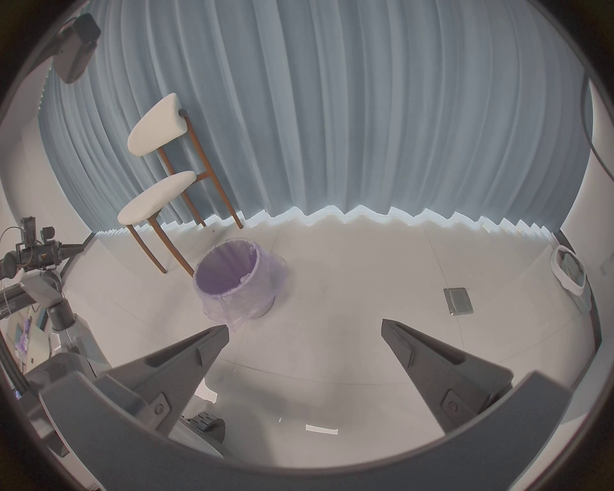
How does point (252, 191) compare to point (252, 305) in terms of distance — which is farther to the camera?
point (252, 191)

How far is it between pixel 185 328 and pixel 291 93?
3.483 feet

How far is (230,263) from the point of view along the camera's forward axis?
22.77 inches

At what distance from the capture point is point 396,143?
0.56 metres

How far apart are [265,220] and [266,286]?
0.64 meters

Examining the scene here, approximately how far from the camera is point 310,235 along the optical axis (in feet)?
2.84

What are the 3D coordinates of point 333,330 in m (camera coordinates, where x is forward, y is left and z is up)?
(0.525, -0.092, -0.290)

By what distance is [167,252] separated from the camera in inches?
37.75

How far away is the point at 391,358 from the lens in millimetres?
428

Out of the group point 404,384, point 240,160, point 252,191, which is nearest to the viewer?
point 404,384

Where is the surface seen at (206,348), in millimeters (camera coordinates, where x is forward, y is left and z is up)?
(67, 50, -51)

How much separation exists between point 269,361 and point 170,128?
0.96m

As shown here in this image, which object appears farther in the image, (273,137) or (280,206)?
(280,206)

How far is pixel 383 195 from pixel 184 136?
106.2 centimetres

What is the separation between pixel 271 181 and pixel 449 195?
0.94 meters

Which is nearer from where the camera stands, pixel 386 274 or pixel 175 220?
pixel 386 274

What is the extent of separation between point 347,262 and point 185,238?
111.0 cm

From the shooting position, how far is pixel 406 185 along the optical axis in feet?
2.37

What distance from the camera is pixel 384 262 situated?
0.68m

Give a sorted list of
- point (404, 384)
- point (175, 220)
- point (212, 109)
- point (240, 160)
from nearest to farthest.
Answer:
point (404, 384) → point (212, 109) → point (240, 160) → point (175, 220)

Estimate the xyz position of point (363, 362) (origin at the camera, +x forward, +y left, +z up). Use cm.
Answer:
(43.6, -18.1, -36.6)

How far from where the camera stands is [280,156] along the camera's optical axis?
29.98 inches

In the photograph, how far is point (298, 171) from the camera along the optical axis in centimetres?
74.3
